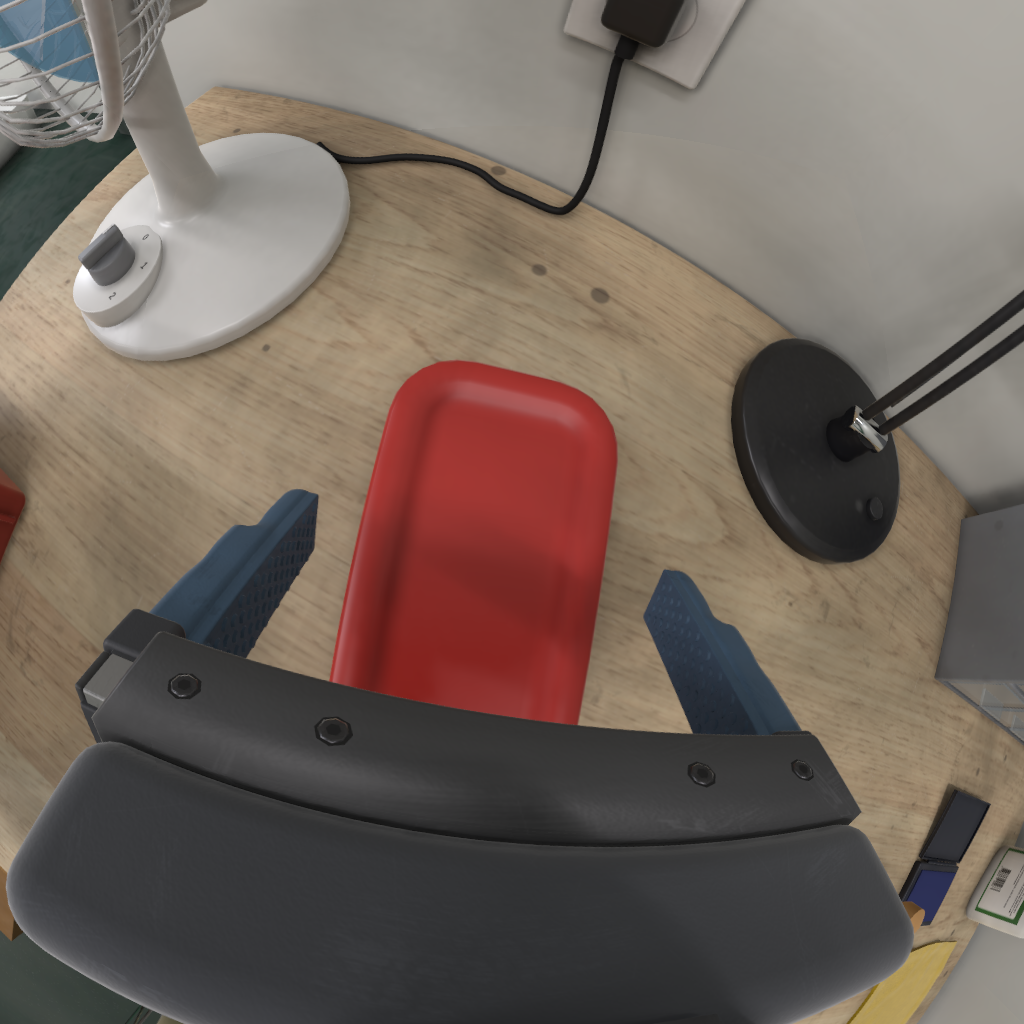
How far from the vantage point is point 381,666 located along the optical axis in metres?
0.174

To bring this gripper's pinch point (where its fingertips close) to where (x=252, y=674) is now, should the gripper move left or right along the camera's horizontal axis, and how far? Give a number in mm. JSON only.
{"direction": "left", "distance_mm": 28}

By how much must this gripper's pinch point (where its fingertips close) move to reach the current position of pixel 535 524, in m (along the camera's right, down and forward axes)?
(0.016, -0.010, 0.043)

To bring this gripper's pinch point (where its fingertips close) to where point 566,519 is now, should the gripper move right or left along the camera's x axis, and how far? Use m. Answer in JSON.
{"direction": "right", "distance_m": 0.029}

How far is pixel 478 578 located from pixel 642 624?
11.9 centimetres

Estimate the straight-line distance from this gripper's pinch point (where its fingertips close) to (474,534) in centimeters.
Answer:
4.0

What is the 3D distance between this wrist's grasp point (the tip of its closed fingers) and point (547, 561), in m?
0.046

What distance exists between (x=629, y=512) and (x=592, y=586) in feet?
0.307

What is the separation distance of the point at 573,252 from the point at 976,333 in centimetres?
26.1

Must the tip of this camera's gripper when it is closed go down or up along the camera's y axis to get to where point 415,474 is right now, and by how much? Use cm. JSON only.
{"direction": "up", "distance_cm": 3.0}

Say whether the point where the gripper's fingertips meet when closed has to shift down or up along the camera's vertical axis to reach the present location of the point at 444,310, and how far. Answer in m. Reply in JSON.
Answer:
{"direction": "up", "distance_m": 0.136}

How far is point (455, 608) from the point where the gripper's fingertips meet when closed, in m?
0.041

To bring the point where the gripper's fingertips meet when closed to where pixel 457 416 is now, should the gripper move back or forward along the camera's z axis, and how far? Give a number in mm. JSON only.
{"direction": "forward", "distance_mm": 46}

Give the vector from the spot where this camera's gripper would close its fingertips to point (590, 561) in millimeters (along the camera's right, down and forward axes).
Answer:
(38, 4, 40)

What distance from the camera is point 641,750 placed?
63 mm

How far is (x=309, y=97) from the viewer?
297 millimetres

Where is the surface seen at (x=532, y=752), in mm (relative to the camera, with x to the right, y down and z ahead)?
(3, 31, 59)

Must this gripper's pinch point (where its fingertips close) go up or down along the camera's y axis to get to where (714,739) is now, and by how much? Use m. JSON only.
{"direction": "down", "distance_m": 0.021}

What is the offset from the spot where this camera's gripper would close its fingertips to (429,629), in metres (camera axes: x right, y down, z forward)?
(-0.025, 0.029, 0.029)

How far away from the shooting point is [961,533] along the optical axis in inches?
13.01
